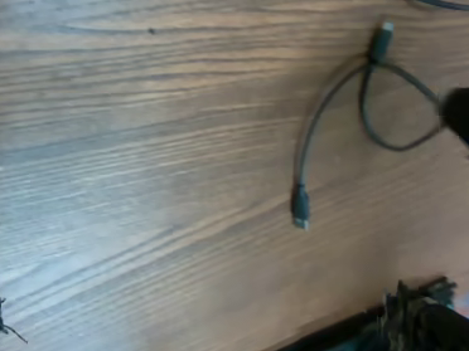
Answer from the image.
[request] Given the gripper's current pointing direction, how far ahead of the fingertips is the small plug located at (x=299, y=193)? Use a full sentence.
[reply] The axial distance from the jaws to the small plug located at (x=299, y=193) is 252 mm.
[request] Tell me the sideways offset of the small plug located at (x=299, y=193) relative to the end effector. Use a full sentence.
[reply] Taken left-right from the claw, the small plug located at (x=299, y=193) is located 92 mm to the right.
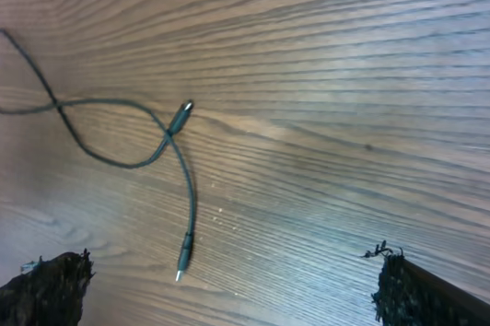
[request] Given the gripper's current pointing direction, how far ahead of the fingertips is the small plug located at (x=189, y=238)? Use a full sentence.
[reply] The axial distance from the jaws to the small plug located at (x=189, y=238) is 151 mm.
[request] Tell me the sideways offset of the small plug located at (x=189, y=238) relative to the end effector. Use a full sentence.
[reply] Taken left-right from the claw, the small plug located at (x=189, y=238) is located 45 mm to the left.
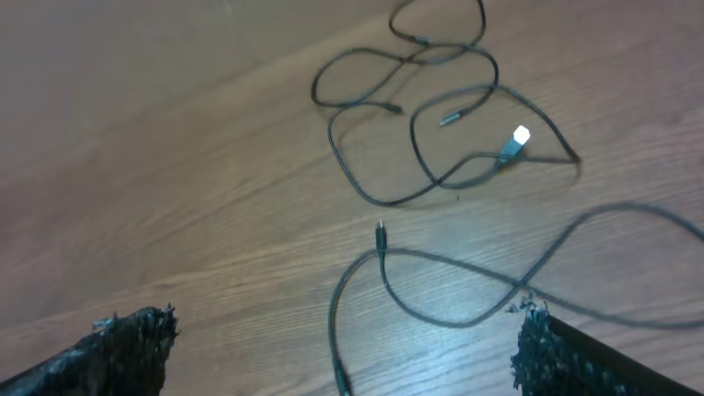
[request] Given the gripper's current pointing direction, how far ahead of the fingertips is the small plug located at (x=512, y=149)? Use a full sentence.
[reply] The axial distance from the jaws to the small plug located at (x=512, y=149) is 307 mm.
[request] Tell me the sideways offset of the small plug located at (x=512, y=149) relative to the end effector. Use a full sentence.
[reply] Taken left-right from the claw, the small plug located at (x=512, y=149) is located 177 mm to the right.
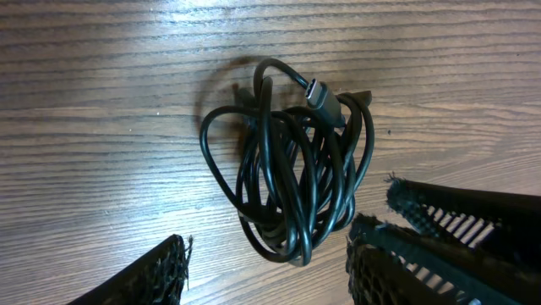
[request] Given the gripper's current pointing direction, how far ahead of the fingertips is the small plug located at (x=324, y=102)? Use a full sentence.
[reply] The axial distance from the jaws to the small plug located at (x=324, y=102) is 60 mm.
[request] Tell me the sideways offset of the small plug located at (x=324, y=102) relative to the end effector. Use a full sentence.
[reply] Taken left-right from the claw, the small plug located at (x=324, y=102) is located 26 mm to the right.
